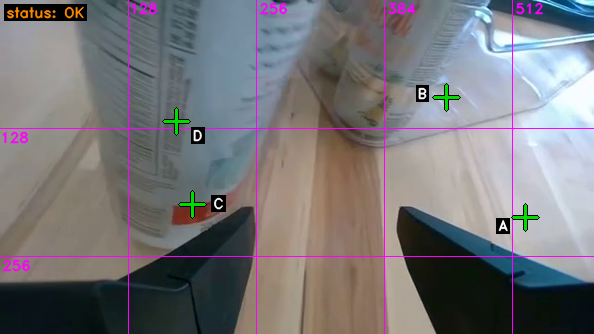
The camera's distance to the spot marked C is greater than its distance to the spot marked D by 0.030 metres.
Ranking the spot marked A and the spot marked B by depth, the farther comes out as the spot marked B.
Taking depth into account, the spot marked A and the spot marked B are 0.116 metres apart.
